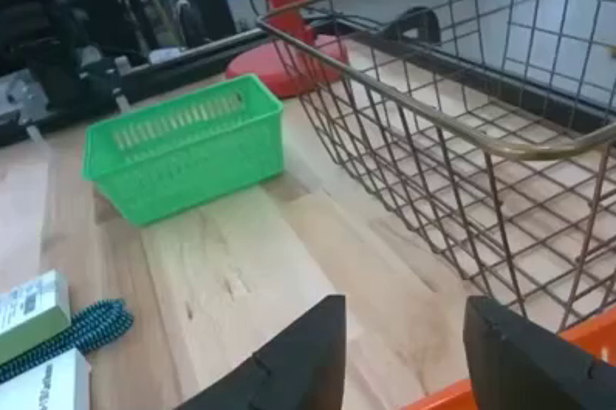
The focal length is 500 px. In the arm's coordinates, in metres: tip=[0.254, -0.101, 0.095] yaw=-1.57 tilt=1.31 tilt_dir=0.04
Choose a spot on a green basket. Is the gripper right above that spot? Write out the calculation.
Green basket: pixel (188, 149)
Where the gripper would land: below the image
Offset right in the image ≈ -0.148 m
Offset up in the image ≈ 0.254 m
Image right, in the arm's axes = (cos(yaw), sin(yaw)) = (cos(-1.57), sin(-1.57)) = (0.001, -1.000)
Image up, in the arm's axes = (-sin(yaw), cos(yaw)) = (1.000, 0.001)
Move = offset right × image right + offset up × image up = -0.148 × (0.001, -1.000) + 0.254 × (1.000, 0.001) = (0.254, 0.148) m
Target = tip + move = (0.254, -0.101) + (0.254, 0.148) = (0.508, 0.047) m
Distance to move = √(0.254² + 0.148²) = 0.294 m
Lined up (within 0.02 m)? 0.294 ≥ 0.02, so no
